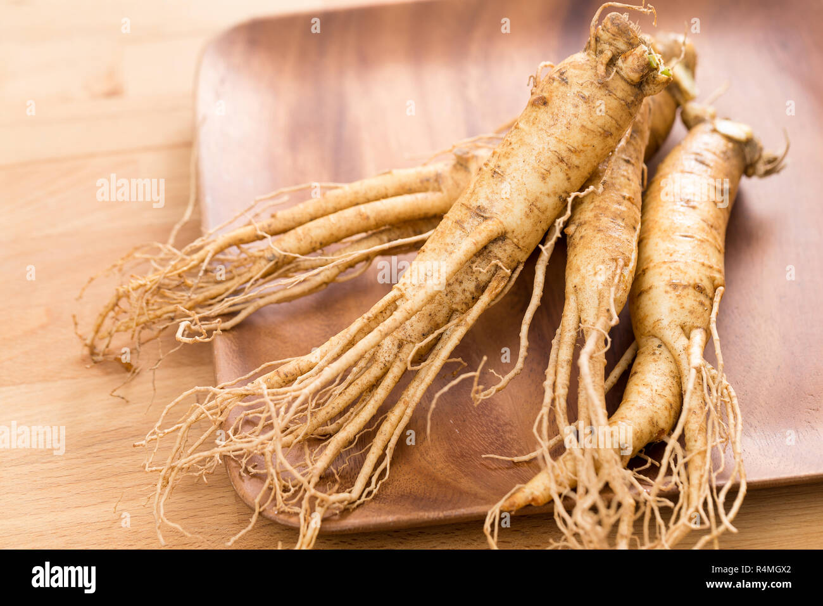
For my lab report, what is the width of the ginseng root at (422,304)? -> ~3.0 centimetres.
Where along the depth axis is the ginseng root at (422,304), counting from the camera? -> ~39.2 centimetres.
